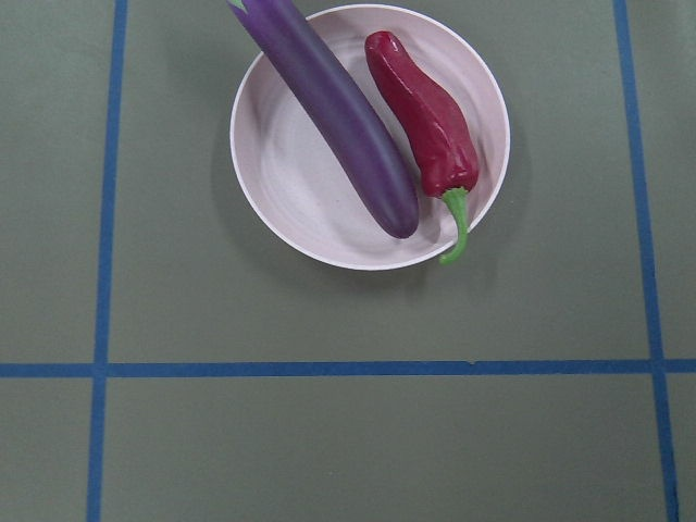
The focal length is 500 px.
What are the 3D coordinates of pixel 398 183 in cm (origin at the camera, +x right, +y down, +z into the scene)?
(3.4, -5.4, 34.0)

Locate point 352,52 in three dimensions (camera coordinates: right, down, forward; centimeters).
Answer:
(0.4, -16.4, 39.2)

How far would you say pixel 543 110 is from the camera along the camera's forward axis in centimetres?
39.0

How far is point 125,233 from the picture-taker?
379 millimetres

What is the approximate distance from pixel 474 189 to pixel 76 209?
0.30 m

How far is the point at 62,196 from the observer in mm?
383

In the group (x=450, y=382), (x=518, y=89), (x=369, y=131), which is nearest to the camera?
(x=369, y=131)

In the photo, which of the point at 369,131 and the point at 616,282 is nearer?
the point at 369,131

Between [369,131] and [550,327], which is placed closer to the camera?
[369,131]

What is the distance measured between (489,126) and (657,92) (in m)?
0.14

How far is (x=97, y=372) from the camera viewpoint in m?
0.36

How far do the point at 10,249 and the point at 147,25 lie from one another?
0.670 feet

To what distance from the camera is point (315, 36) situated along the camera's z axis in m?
0.34

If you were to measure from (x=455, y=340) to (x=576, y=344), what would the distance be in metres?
0.09

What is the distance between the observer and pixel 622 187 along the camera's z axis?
380 mm

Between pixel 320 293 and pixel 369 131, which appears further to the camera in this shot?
pixel 320 293

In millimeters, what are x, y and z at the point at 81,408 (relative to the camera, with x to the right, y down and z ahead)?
(-191, 104, 361)

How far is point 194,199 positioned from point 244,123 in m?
0.07

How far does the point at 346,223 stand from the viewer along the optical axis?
0.37 meters

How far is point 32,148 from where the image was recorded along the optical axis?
389mm

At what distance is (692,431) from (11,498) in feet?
1.58

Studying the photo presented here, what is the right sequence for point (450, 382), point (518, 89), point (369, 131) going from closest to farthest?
1. point (369, 131)
2. point (450, 382)
3. point (518, 89)

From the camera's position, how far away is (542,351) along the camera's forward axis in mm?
364
